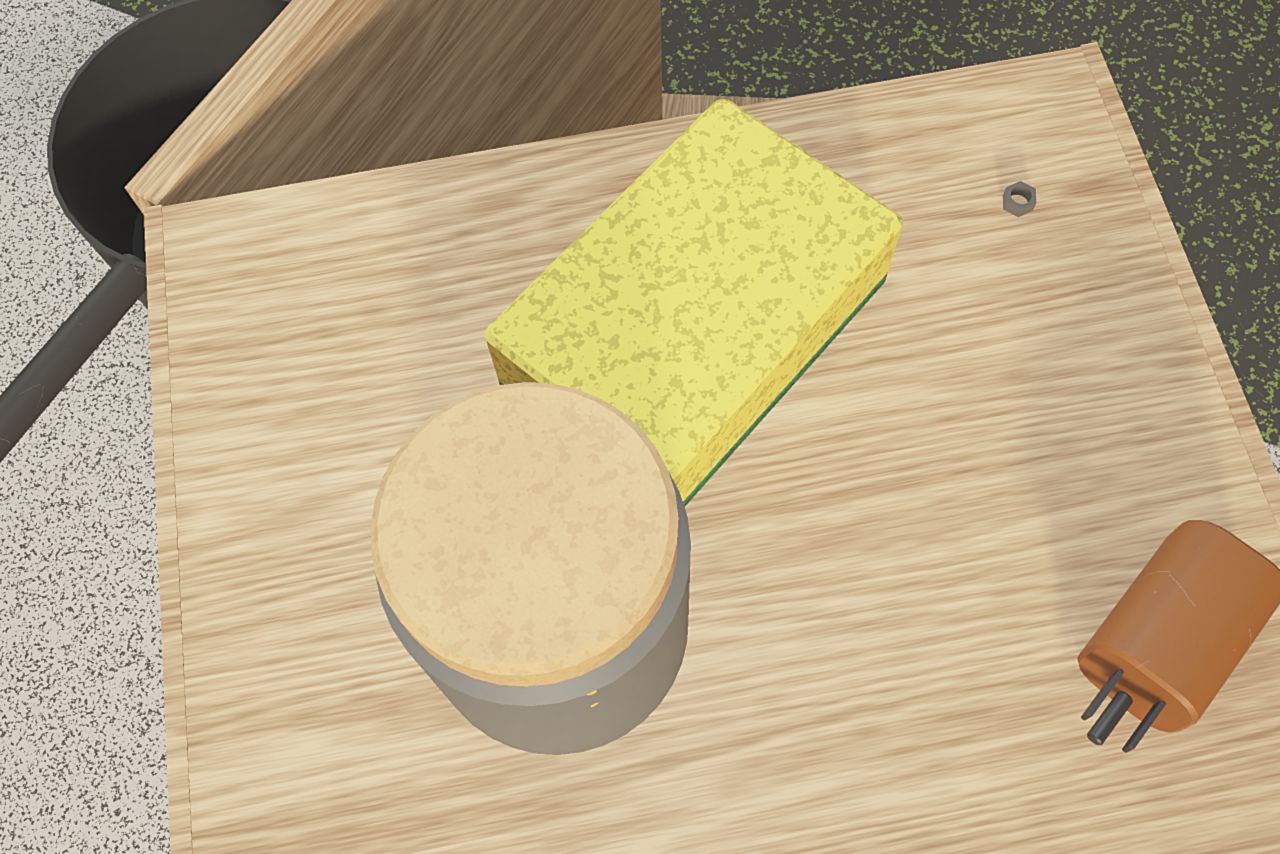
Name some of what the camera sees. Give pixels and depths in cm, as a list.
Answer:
- nut (1021, 191): 41.8 cm
- plug (1178, 631): 32.9 cm

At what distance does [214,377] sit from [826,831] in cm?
23.1

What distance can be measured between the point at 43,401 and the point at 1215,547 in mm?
573

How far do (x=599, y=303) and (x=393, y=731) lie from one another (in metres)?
0.135

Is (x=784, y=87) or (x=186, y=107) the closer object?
(x=186, y=107)

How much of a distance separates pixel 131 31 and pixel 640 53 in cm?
31.4

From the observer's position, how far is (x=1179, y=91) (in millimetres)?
1852

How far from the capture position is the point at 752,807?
346 millimetres

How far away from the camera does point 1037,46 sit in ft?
6.202

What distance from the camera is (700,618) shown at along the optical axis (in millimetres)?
367

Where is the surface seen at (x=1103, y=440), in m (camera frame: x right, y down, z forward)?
(0.141, 0.004, 0.385)

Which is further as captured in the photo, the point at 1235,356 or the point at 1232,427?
the point at 1235,356

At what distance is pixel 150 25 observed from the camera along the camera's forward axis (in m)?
0.781

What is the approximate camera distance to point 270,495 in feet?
1.265

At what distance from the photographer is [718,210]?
37.8 centimetres

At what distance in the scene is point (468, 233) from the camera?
0.420m

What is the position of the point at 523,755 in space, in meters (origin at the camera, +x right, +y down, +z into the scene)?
(-0.032, 0.092, 0.353)

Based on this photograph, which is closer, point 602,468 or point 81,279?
point 602,468
